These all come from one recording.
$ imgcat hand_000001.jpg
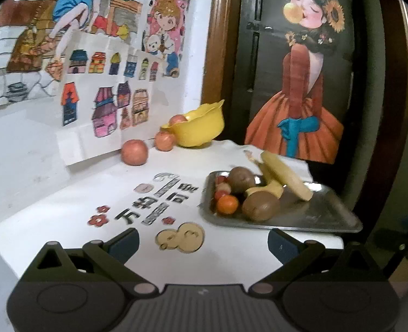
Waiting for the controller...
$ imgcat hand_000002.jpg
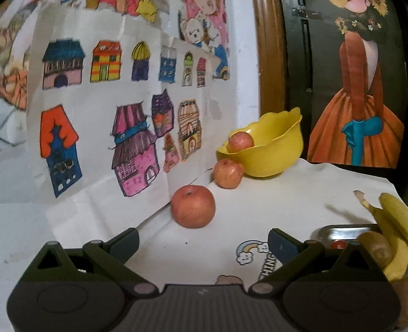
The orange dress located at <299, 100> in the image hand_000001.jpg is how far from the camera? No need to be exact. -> 37in
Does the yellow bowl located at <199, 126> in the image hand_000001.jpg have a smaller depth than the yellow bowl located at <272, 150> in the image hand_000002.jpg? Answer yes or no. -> no
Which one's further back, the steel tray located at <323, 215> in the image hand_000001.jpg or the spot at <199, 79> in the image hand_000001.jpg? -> the spot at <199, 79> in the image hand_000001.jpg
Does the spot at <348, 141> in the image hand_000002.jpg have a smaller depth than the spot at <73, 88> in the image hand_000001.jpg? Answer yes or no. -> no
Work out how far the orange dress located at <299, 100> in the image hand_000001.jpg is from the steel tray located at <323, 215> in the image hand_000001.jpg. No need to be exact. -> 32in
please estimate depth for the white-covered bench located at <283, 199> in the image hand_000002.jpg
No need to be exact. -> 15in
